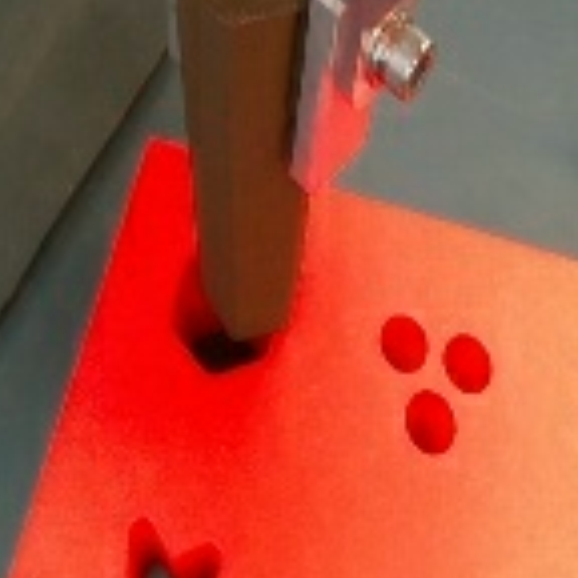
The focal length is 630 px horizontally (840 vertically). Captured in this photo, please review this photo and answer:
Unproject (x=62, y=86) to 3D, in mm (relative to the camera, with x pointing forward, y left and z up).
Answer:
(257, 97, 65)

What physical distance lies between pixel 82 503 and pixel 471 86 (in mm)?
236

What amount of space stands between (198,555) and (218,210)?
77 millimetres

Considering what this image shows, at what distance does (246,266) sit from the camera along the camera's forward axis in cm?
16.1

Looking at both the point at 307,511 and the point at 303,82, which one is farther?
the point at 307,511

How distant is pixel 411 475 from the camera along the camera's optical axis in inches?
7.54

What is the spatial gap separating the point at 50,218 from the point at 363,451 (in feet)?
0.489

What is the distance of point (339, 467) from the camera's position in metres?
0.190

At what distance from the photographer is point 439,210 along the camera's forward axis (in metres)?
0.287

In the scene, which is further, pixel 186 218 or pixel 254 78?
pixel 186 218

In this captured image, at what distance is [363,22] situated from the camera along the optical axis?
0.105 metres

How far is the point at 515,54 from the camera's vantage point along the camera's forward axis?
32.5 centimetres

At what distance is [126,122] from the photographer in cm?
28.6

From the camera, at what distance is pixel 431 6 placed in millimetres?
333

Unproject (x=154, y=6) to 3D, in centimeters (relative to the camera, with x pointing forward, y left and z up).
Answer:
(29.0, 6.4, 10.2)

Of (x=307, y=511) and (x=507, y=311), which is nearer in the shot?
(x=307, y=511)

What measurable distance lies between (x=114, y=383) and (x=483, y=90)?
0.215 metres

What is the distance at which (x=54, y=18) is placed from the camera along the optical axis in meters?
0.252

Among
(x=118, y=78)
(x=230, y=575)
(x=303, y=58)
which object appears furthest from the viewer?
(x=118, y=78)

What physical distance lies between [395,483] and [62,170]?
6.51 inches

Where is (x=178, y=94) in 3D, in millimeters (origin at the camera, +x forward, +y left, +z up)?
(295, 53, 70)

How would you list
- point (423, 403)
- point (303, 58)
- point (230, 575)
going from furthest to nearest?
1. point (423, 403)
2. point (230, 575)
3. point (303, 58)

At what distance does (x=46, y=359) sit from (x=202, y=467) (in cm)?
9.3
